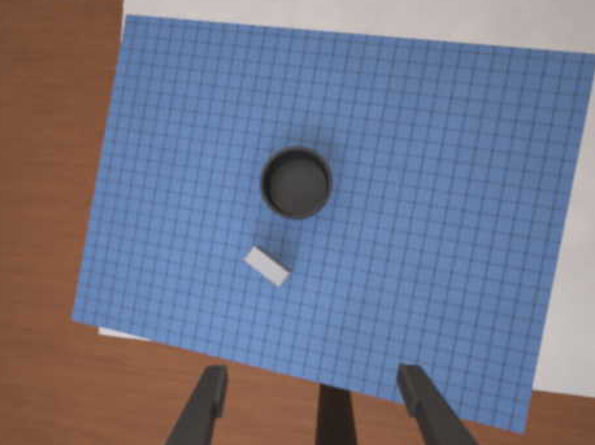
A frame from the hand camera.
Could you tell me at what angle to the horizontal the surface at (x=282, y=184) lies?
0°.

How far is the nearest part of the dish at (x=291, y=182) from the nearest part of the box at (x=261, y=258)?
0.044 meters.

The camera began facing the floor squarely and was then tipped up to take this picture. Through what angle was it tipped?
7°.

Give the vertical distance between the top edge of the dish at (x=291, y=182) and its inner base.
0.028 meters.

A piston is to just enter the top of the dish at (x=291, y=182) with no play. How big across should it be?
0.074 meters.

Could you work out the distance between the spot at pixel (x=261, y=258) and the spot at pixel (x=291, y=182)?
0.101 meters.

